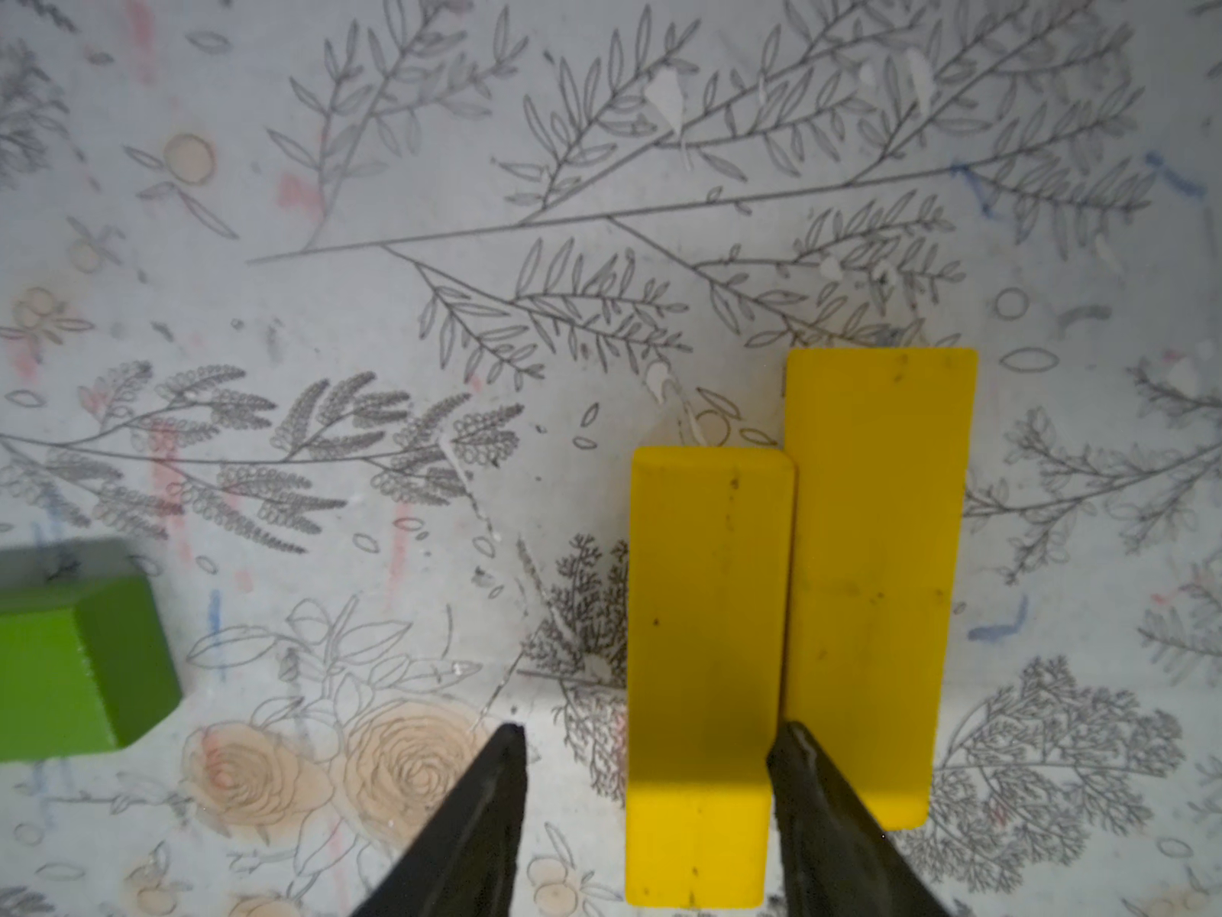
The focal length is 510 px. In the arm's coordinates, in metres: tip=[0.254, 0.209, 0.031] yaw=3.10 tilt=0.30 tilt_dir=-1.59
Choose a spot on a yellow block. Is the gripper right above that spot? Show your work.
Yellow block: pixel (704, 594)
Where the gripper would land: (653, 729)
Error right in the picture ~ 0.009 m
Error up in the picture ~ 0.026 m
Picture right, in the arm's axes = (cos(yaw), sin(yaw)) = (cos(3.10), sin(3.10)) = (-0.999, 0.042)
Picture up, in the arm's axes = (-sin(yaw), cos(yaw)) = (-0.042, -0.999)
Move = error right * picture right + error up * picture up = 0.009 * (-0.999, 0.042) + 0.026 * (-0.042, -0.999) = (-0.010, -0.026) m
Target = tip + move = (0.254, 0.209) + (-0.010, -0.026) = (0.244, 0.183) m
Length of the move = sqrt((-0.010)**2 + (-0.026)**2) = 0.028 m
Lined up (within 0.02 m)? 0.028 >= 0.02, so no
